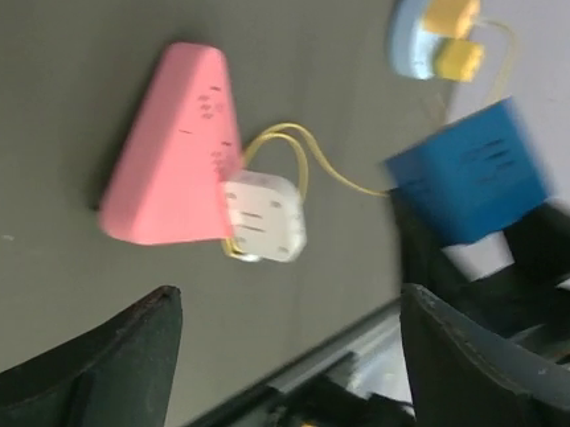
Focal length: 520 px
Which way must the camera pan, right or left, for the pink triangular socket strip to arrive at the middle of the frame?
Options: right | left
left
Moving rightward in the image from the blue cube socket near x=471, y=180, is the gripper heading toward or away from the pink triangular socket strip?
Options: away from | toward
away from
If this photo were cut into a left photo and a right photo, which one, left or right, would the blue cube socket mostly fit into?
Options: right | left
right
